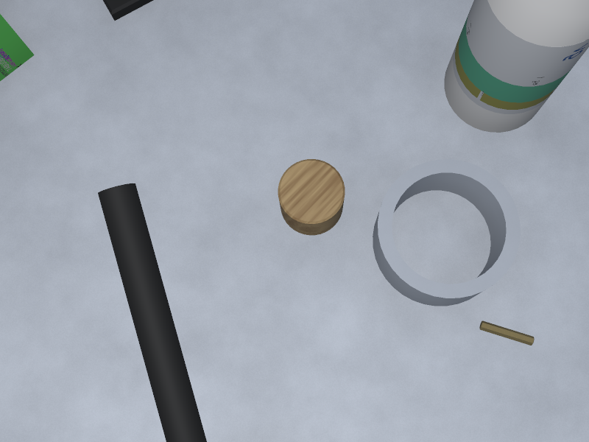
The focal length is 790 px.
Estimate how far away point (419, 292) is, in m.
0.53
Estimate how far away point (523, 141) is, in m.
0.59
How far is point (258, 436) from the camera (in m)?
0.55
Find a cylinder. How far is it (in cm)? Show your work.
Pixel: (311, 197)
Endpoints: (311, 159), (311, 234)
Size in the image = 234 - 159 = 75 px
Real size ~ 5.4 cm
Depth = focal length * real size / size in the image = 790 * 5.4 / 75 = 56.9 cm
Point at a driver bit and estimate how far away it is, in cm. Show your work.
Pixel: (506, 333)
Endpoints: (480, 324), (533, 341)
Size in the image = sqrt((533 - 480)**2 + (341 - 324)**2) = 56 px
Real size ~ 3.8 cm
Depth = focal length * real size / size in the image = 790 * 3.8 / 56 = 53.6 cm
